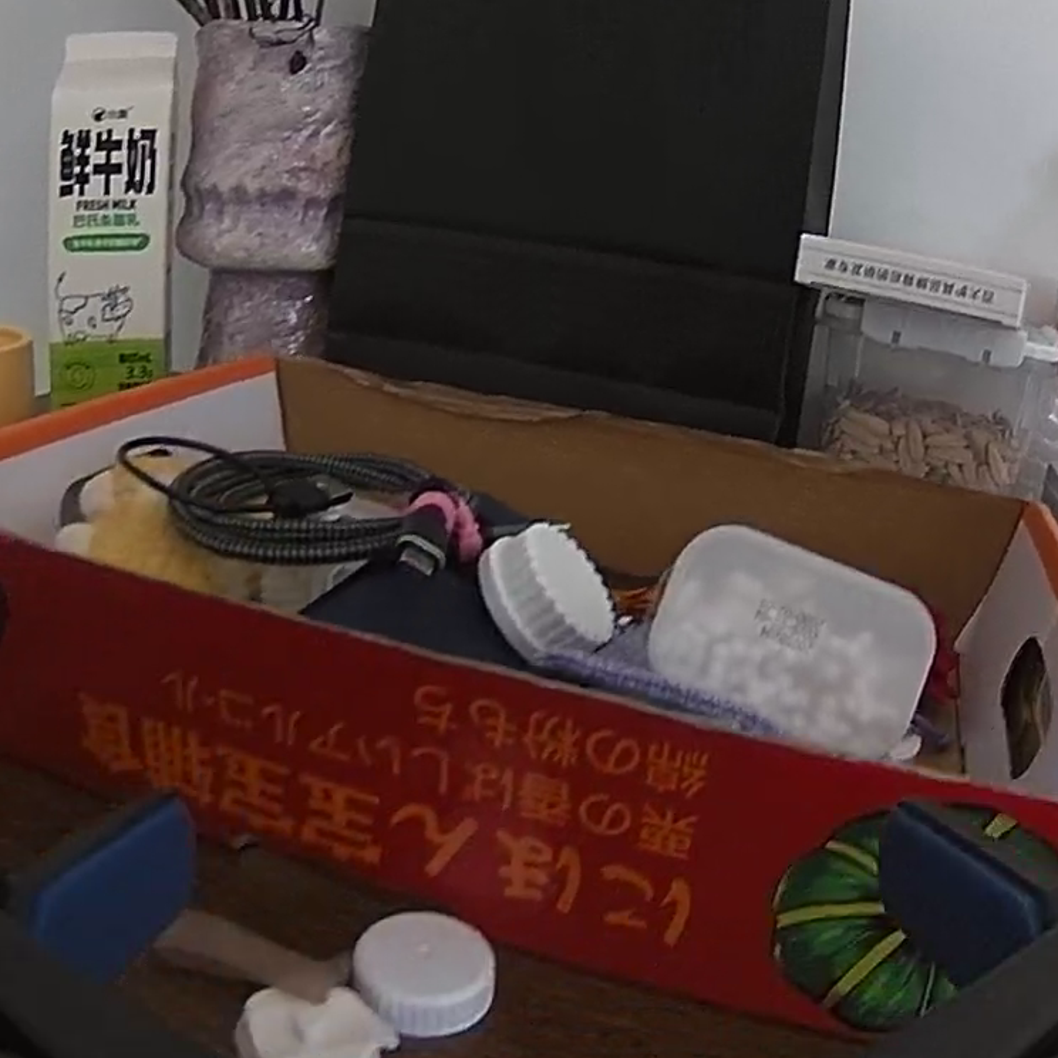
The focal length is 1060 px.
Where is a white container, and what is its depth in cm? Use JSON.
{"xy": [818, 647], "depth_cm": 22.9}
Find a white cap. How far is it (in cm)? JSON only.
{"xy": [423, 969], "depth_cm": 20.2}
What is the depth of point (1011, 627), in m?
0.327
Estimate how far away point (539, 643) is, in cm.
27.2
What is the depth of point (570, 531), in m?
0.429
